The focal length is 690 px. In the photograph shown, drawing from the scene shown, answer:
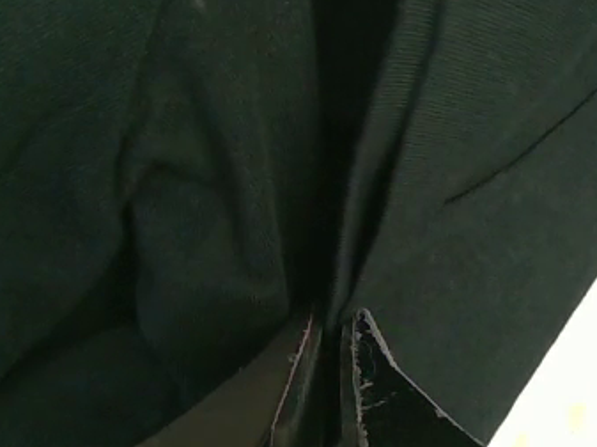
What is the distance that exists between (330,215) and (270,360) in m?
0.048

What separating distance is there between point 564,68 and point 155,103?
104 mm

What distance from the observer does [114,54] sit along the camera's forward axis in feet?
0.391

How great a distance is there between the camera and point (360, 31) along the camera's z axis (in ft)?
0.466

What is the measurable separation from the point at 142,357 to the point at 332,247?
0.044 m

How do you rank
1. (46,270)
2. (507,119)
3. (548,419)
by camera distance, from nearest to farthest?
(46,270)
(507,119)
(548,419)

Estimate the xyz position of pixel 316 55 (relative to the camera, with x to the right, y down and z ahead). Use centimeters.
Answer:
(0.4, -3.4, 14.2)

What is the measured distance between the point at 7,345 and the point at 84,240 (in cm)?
2.3

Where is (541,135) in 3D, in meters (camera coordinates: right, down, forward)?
(0.063, -0.023, 0.174)

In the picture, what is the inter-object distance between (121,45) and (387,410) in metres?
0.075

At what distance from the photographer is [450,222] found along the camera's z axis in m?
0.165

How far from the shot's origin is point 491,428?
0.614 ft

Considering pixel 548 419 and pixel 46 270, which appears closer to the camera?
pixel 46 270

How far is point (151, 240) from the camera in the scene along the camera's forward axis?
13.0 centimetres

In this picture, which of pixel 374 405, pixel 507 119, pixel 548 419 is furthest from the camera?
pixel 548 419

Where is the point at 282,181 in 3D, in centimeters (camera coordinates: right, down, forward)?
(-0.3, -0.8, 14.1)

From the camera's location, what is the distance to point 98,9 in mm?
115

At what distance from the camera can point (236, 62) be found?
0.422 feet

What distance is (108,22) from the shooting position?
116 millimetres

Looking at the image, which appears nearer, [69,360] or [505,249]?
[69,360]

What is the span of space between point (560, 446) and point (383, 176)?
11.8 cm

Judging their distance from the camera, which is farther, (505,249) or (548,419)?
(548,419)

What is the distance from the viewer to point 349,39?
14.2 cm
